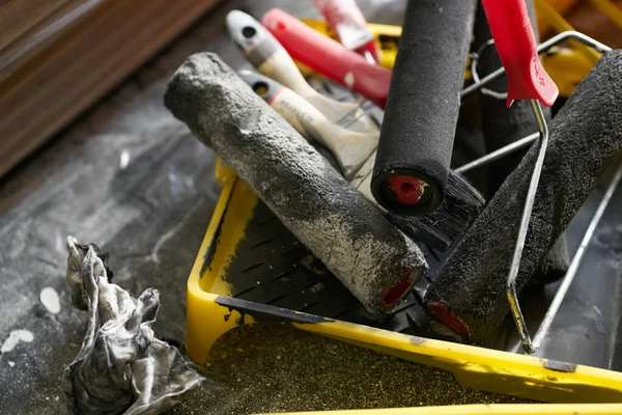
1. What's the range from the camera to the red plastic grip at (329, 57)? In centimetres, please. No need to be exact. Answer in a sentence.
The camera sees the red plastic grip at (329, 57) at a depth of 77 centimetres.
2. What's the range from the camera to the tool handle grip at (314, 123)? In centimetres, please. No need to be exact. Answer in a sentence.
The camera sees the tool handle grip at (314, 123) at a depth of 71 centimetres.
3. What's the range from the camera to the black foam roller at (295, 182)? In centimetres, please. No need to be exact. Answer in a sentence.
The camera sees the black foam roller at (295, 182) at a depth of 65 centimetres.
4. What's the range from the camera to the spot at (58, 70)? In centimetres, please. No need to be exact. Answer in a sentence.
The camera sees the spot at (58, 70) at a depth of 77 centimetres.
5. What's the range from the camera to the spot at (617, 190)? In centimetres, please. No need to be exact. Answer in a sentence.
The camera sees the spot at (617, 190) at a depth of 77 centimetres.
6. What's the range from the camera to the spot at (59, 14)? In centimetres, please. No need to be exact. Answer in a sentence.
The camera sees the spot at (59, 14) at a depth of 74 centimetres.
